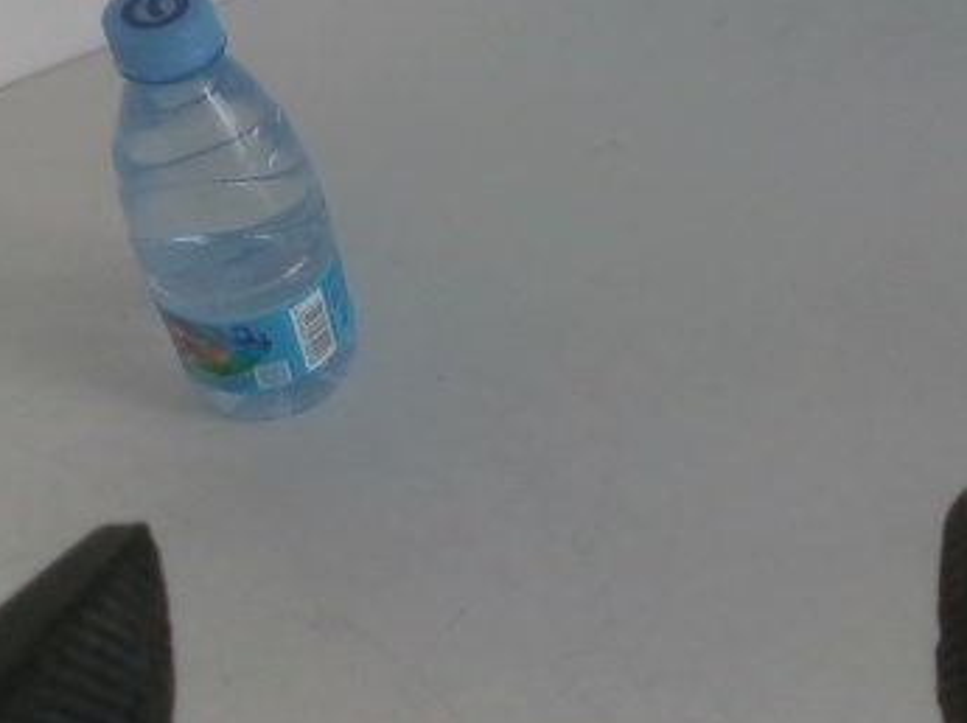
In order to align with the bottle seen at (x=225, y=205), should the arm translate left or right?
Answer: Left.
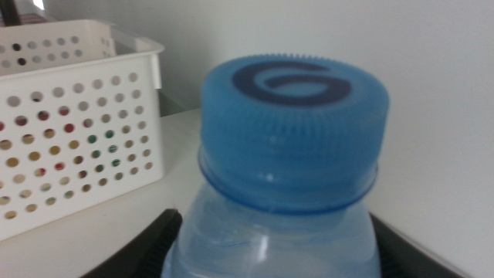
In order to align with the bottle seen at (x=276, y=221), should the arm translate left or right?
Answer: Right.
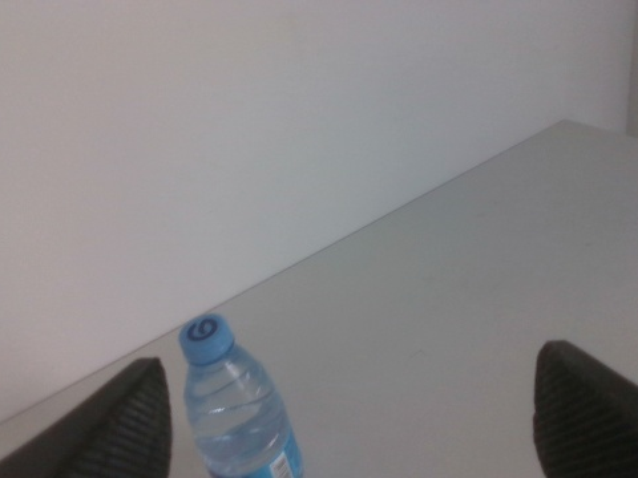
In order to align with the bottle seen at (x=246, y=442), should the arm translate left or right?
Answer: Left.
